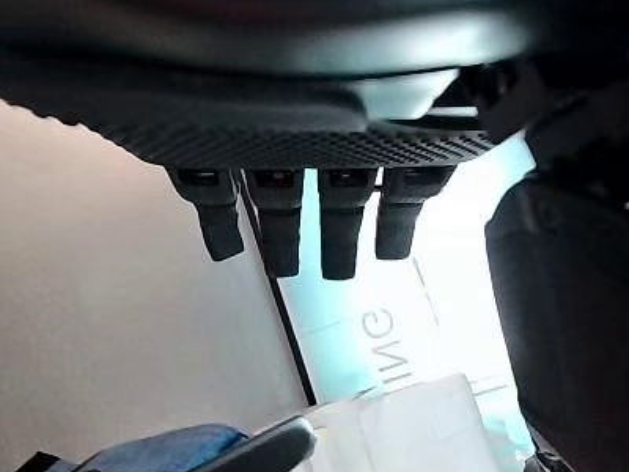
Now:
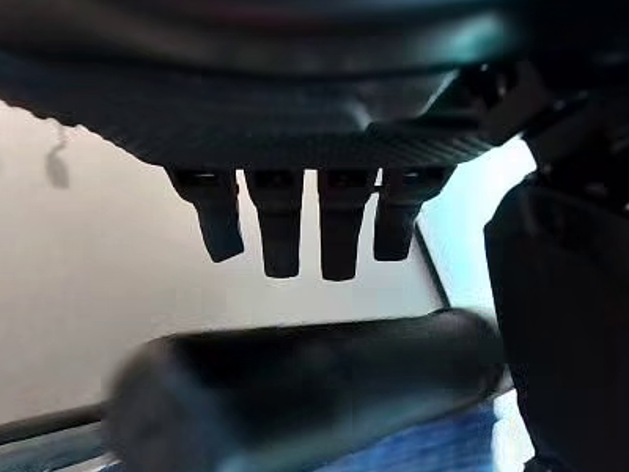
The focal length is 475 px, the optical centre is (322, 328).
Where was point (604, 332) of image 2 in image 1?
on the gripper
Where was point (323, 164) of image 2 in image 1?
on the gripper
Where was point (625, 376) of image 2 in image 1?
on the gripper
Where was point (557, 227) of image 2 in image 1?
on the gripper
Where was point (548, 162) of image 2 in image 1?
on the gripper
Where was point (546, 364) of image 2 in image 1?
on the gripper
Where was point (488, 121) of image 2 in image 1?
on the gripper
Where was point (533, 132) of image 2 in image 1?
on the gripper
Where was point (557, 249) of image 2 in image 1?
on the gripper
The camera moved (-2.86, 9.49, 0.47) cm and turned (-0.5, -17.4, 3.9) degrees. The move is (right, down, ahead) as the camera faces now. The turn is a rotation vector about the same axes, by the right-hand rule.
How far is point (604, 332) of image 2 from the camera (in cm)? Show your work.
Same point in image 1: it moves with the camera, so can't triangulate
Estimated depth ≈ 6.0 cm
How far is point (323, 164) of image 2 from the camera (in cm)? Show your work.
Same point in image 1: it moves with the camera, so can't triangulate
Estimated depth ≈ 8.2 cm
